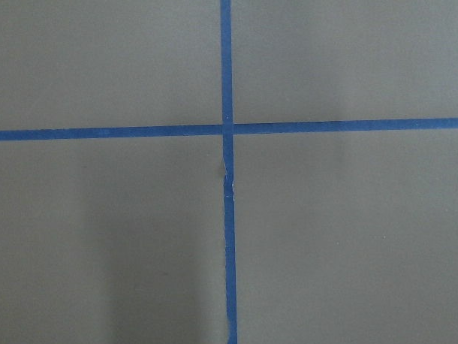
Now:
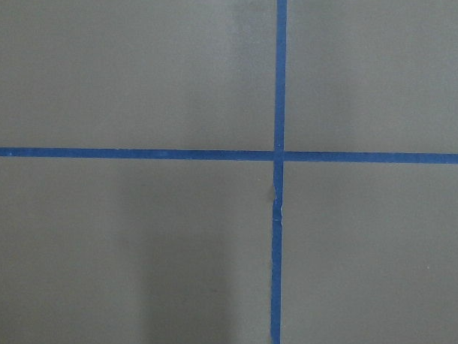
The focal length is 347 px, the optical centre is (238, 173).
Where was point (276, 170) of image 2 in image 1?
[226, 144]
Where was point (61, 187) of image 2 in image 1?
out of view
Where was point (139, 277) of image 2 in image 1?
[85, 265]
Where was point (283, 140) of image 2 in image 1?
[232, 112]
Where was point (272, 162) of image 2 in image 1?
[221, 136]
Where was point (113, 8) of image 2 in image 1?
out of view
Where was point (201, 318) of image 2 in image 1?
[154, 303]
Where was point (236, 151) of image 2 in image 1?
[183, 126]
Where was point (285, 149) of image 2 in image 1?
[234, 121]
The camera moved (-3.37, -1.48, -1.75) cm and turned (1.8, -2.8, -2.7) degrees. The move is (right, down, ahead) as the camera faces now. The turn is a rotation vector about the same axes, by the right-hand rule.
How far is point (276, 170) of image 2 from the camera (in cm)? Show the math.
In image 1: (226, 144)
Lens distortion: small
Corrected for the turn = (226, 144) rotated by (-1.8, 2.8, 2.7) degrees = (244, 155)
Parallax in x = 244 − 276 = -32 px
Pixels from centre = 244 − 238 = 6 px
Depth = (focal length × move right − pixels from centre × move ahead) ÷ parallax = (347 × (-3.37) − 6 × (-1.75)) ÷ (-32) = (-1169.39 − (-10.5)) ÷ (-32) = -1158.89 ÷ (-32) = 36.2 cm
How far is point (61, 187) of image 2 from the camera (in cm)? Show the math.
In image 1: out of view, so can't triangulate
Depth by eye ≈ 37.1 cm
